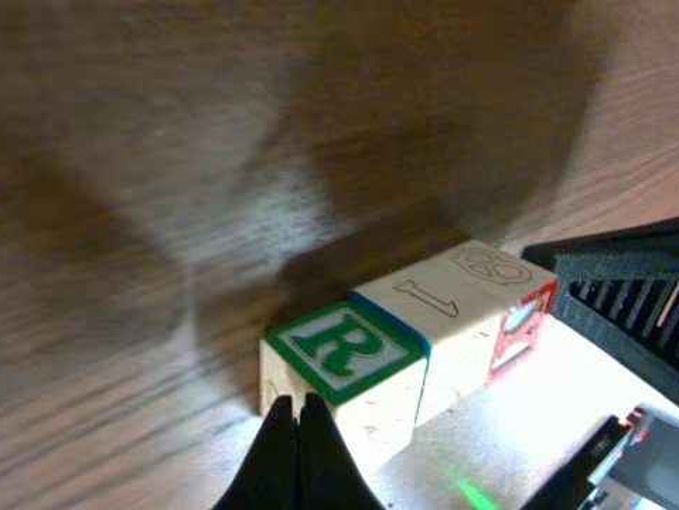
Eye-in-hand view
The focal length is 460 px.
the green-lettered cube at pixel (343,352) to pixel (178,261) straight line:
44mm
true distance pixel (167,370) to pixel (582,383):
356mm
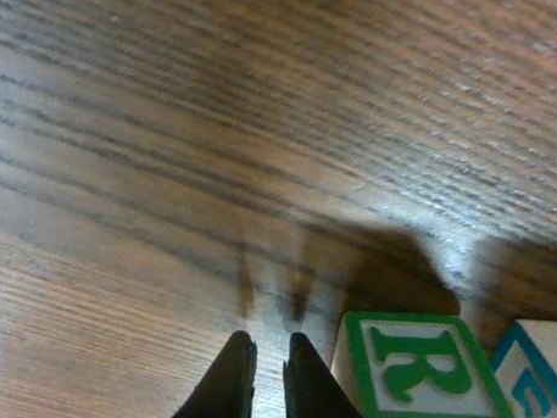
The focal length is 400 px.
pixel (199,219) to the counter at pixel (124,172) straight line:
18mm
true distance pixel (56,99) to pixel (425,217):
76mm
